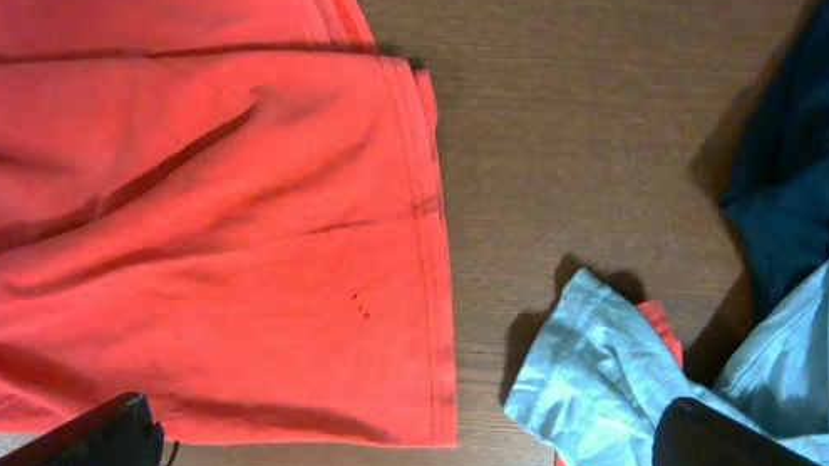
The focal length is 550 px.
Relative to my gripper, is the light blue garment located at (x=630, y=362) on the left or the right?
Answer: Confirmed: right.
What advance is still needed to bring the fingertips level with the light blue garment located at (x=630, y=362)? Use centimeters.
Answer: I'd say 17.1 cm.
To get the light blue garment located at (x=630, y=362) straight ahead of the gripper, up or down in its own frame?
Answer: You'd move down.
